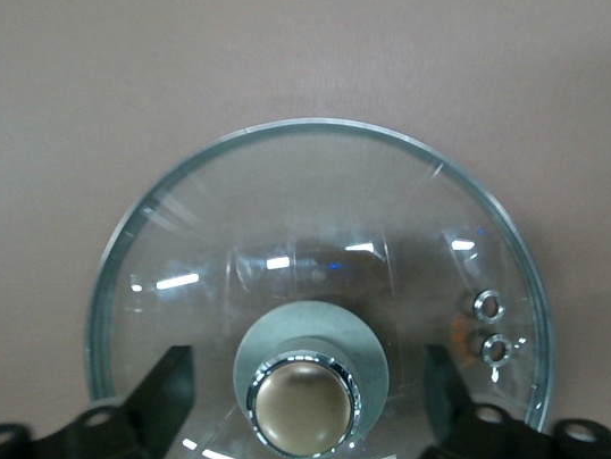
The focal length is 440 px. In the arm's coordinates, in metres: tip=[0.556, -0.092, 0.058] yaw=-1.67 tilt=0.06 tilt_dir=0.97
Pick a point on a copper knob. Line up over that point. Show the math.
Copper knob: pixel (304, 407)
Going straight down, the gripper lands at: (310, 351)
Error right in the picture: about -0.002 m
Error up in the picture: about -0.020 m
Picture right, in the arm's axes = (cos(yaw), sin(yaw)) = (cos(-1.67), sin(-1.67)) = (-0.099, -0.995)
Picture up, in the arm's axes = (-sin(yaw), cos(yaw)) = (0.995, -0.099)
Move = error right * picture right + error up * picture up = -0.002 * (-0.099, -0.995) + (-0.020) * (0.995, -0.099) = (-0.020, 0.004) m
New position = tip + move = (0.556, -0.092) + (-0.020, 0.004) = (0.536, -0.088) m
Distance to move = sqrt((-0.020)^2 + 0.004^2) = 0.02040 m
Lined up before moving (within 0.02 m)? 0.02040 >= 0.02, so no
